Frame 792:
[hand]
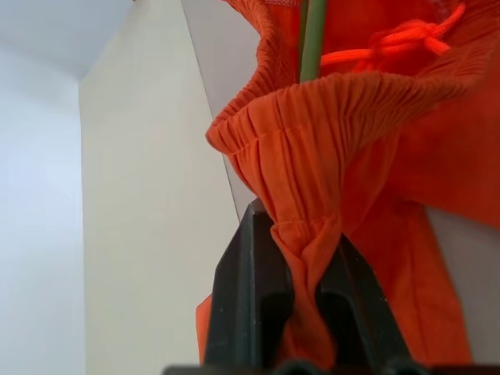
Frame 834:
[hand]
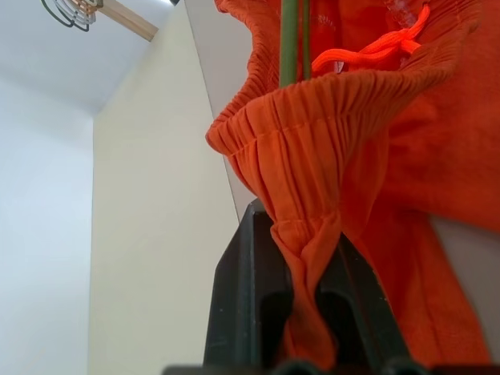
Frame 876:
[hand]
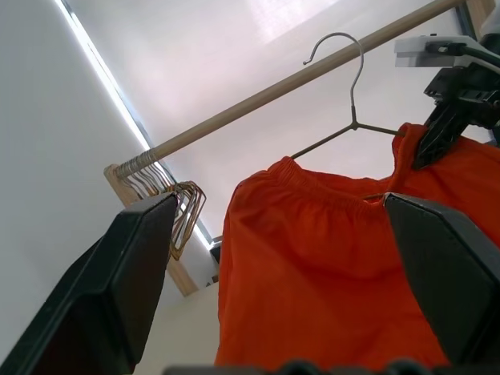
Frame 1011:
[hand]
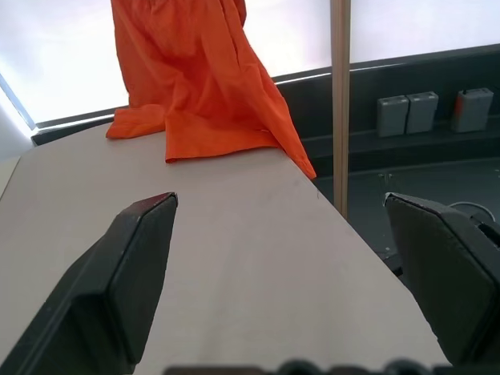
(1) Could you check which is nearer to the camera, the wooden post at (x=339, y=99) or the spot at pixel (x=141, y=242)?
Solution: Pretty sure it's the spot at pixel (x=141, y=242).
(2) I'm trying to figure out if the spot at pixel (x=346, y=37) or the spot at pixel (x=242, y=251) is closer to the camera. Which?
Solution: The closer one is the spot at pixel (x=242, y=251).
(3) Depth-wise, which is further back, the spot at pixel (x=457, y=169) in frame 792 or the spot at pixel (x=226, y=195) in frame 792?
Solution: The spot at pixel (x=226, y=195) in frame 792 is the more distant one.
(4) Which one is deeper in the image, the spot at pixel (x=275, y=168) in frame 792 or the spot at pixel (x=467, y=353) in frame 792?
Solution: Looks like the spot at pixel (x=467, y=353) in frame 792.
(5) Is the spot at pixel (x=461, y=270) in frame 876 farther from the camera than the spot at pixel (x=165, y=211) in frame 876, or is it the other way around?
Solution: The spot at pixel (x=165, y=211) in frame 876 is more distant.
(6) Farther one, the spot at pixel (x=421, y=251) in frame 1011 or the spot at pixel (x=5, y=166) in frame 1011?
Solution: That would be the spot at pixel (x=5, y=166) in frame 1011.
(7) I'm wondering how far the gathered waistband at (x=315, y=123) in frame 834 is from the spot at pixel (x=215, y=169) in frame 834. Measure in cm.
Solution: They're about 35.2 cm apart.
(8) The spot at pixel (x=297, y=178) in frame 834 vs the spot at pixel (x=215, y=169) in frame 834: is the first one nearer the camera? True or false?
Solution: true
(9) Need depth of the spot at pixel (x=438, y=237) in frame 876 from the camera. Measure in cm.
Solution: It's about 7.9 cm away.
